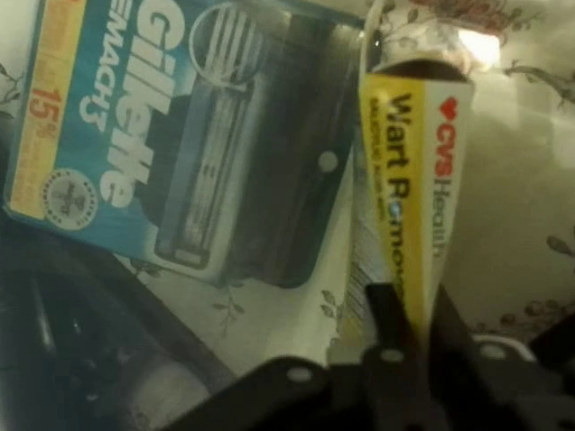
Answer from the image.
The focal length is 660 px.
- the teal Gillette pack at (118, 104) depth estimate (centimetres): 21.5
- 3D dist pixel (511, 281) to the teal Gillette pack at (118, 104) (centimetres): 14.5
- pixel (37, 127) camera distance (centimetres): 22.2
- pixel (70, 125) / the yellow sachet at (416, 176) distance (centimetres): 12.6
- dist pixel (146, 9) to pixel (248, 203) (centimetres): 6.8
